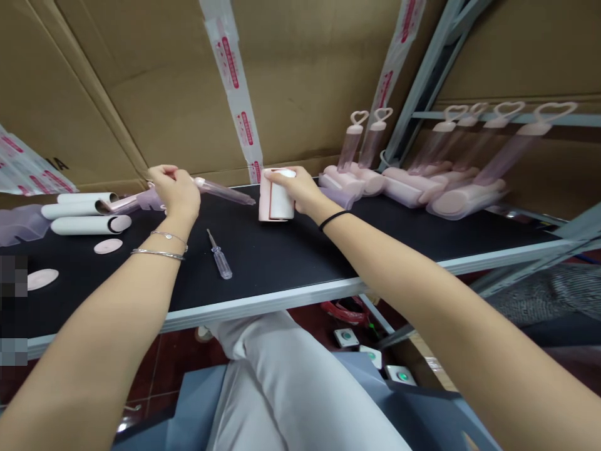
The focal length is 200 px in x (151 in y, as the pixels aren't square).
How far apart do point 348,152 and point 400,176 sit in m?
0.117

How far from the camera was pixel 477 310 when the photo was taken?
20.1cm

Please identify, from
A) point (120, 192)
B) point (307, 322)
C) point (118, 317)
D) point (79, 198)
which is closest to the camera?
point (118, 317)

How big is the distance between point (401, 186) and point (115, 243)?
52.0 cm

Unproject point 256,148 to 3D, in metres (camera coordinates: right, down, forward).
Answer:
(-0.103, -0.240, 0.451)

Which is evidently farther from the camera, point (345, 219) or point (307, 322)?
point (307, 322)

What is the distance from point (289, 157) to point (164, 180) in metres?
0.339

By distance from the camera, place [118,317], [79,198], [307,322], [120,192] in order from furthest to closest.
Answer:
1. [307,322]
2. [120,192]
3. [79,198]
4. [118,317]

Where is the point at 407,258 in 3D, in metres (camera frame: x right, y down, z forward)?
(0.102, 0.043, 0.229)

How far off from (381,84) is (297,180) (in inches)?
14.72

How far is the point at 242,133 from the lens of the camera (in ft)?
1.359

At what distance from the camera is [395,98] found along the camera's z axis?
0.493m

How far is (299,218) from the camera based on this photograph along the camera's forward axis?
36.8 centimetres

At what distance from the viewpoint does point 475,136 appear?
41.5 centimetres

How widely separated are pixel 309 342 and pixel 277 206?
33.1 cm

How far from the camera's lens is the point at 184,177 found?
24.2 centimetres

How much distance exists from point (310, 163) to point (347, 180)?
185mm

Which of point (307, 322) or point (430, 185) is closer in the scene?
point (430, 185)

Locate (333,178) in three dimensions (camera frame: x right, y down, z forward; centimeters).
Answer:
(6.3, -13.0, 43.6)

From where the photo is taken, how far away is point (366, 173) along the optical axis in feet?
1.424

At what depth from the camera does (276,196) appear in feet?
1.059

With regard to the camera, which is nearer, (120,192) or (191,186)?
(191,186)

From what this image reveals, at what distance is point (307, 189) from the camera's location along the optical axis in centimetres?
28.7
